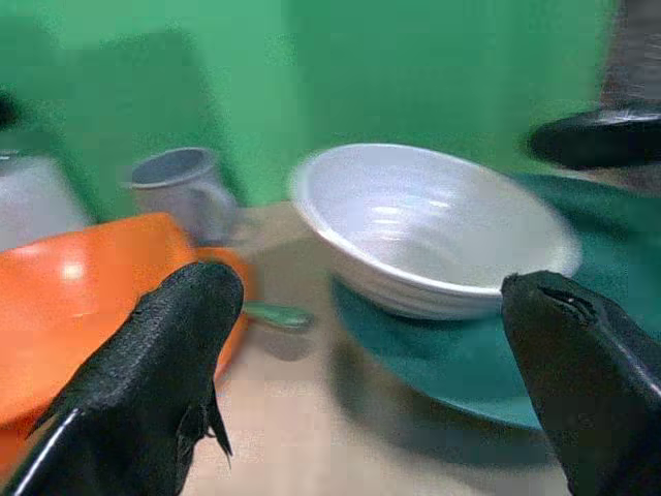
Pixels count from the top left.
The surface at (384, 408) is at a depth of 22.1 centimetres.
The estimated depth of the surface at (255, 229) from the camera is 40.5 centimetres.
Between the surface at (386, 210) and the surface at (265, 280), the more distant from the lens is the surface at (265, 280).
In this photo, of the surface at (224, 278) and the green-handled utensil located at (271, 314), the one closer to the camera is the surface at (224, 278).
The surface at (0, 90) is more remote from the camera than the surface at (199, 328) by 30.6 centimetres.
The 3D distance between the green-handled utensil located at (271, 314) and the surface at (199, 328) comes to 20.7 centimetres.
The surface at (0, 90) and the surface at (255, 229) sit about 26.4 centimetres from each other.
